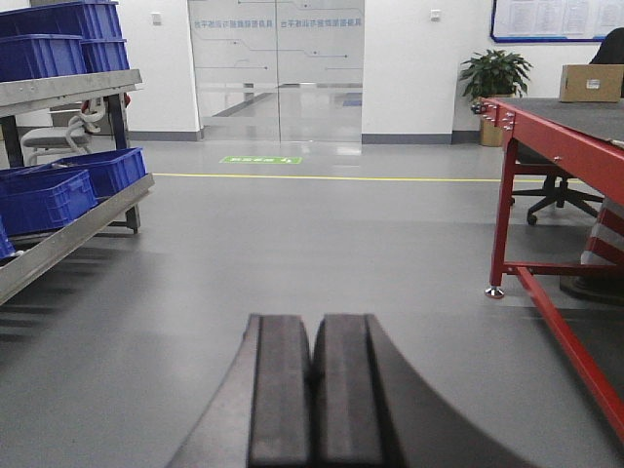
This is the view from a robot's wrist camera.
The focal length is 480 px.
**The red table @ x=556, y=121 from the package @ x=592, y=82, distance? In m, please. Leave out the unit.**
0.68

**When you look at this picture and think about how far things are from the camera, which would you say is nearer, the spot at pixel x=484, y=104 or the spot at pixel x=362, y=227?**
spot at pixel x=484, y=104

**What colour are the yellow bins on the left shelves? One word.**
Blue

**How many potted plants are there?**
Just one

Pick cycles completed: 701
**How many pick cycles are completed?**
701 cycles

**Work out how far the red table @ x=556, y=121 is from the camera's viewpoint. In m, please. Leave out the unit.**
1.56

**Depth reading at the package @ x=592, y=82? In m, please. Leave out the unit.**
2.05

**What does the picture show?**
A workshop-like room with a grey floor, blue bins on metal shelving at the left, a red-framed table at the right, and dark gripper fingers in the foreground.

